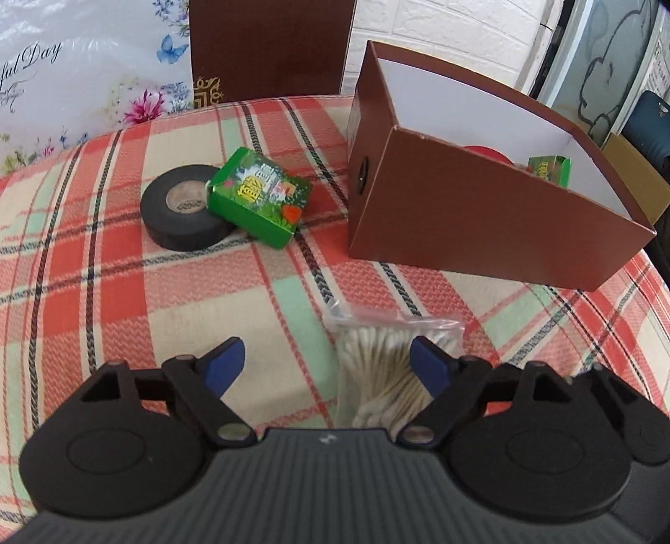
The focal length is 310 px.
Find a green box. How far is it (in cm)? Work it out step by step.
Location: (262, 197)
Edge pixels: (216, 173), (300, 219)
Apparent span = sqrt((300 - 216)^2 + (219 - 173)^2) = 96 px
Real span ≈ 6.4 cm
Distance = focal length * real span / apparent span = 310 * 6.4 / 96 = 20.7 cm
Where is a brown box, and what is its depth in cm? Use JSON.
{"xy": [461, 209], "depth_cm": 16.7}
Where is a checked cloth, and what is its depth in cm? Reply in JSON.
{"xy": [126, 293], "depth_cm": 16.9}
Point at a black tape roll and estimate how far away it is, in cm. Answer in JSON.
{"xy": [182, 214], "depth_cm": 19.7}
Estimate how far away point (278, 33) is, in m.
0.294
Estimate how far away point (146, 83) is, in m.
0.270
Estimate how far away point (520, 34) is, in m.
0.416
